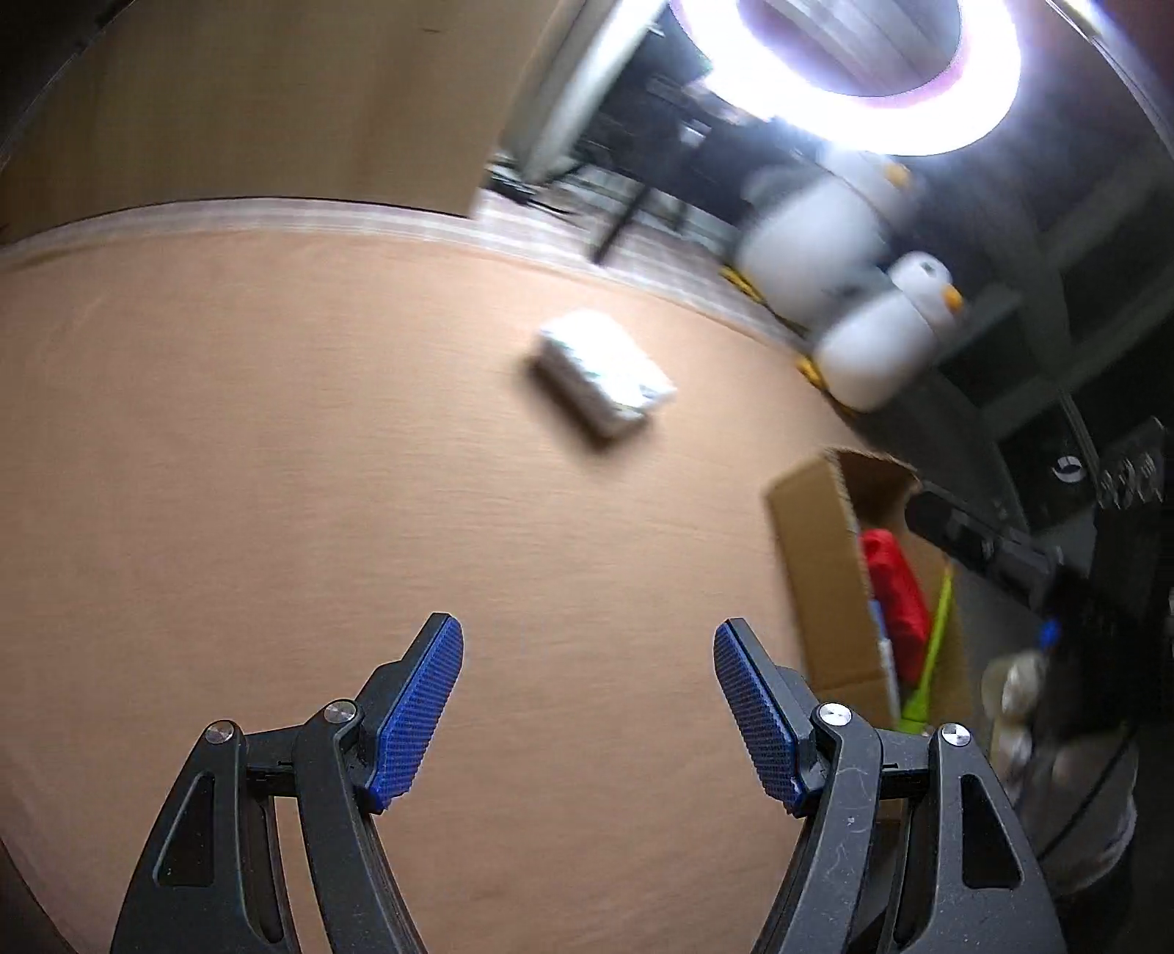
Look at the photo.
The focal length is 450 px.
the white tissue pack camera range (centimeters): 24.7
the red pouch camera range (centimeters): 25.9
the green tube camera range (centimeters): 24.8
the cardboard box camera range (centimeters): 26.6
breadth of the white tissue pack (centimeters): 8.1
